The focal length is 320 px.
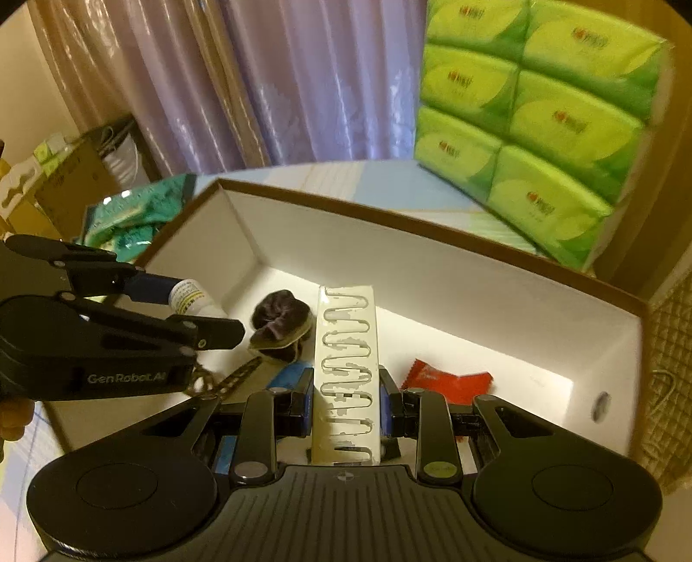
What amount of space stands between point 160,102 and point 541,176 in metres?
1.466

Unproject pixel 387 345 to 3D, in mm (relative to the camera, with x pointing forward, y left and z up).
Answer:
(265, -34, -39)

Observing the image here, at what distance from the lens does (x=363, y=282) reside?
0.867 feet

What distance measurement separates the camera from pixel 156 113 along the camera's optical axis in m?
1.078

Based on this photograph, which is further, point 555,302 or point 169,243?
point 169,243

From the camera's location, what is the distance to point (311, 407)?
108 mm

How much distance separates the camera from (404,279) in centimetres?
23.2

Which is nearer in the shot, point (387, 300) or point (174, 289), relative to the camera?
point (174, 289)

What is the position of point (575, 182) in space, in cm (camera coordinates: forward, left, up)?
(21.9, -20.3, 10.3)

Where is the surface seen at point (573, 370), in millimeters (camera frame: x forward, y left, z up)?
(200, -175, -55)

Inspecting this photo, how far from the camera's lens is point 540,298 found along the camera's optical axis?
170 mm

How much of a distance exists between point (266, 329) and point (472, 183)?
0.871 ft

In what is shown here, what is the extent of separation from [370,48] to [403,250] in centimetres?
107.0

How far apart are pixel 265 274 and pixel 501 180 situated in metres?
0.264

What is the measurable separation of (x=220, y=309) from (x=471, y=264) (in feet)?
0.495

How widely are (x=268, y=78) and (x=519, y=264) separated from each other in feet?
4.058

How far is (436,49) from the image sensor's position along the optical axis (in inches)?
10.61

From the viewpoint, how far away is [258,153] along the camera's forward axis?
1.211 m

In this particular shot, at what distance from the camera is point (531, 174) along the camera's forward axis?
25.4 cm

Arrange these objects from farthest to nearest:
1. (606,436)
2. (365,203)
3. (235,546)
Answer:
(365,203), (606,436), (235,546)

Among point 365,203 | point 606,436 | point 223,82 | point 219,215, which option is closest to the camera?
point 606,436

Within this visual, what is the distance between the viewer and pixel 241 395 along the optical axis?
0.832ft

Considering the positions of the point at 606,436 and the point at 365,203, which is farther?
the point at 365,203
